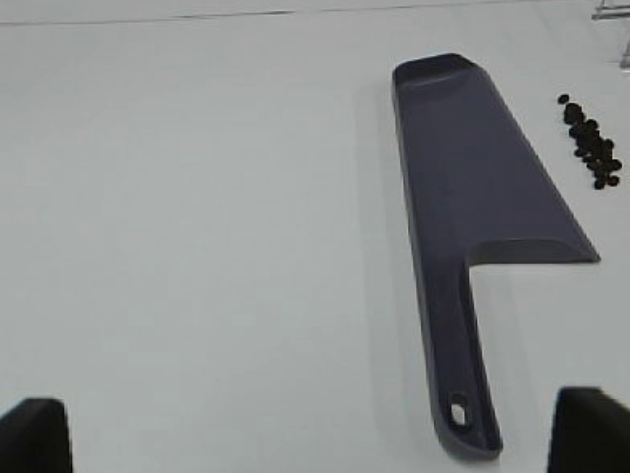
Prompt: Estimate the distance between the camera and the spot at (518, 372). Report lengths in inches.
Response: 17 inches

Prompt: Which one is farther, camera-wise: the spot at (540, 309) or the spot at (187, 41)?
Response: the spot at (187, 41)

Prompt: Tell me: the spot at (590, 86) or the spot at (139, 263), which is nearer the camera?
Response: the spot at (139, 263)

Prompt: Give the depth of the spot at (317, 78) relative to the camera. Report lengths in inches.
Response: 25 inches

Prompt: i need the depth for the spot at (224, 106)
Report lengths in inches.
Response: 24 inches

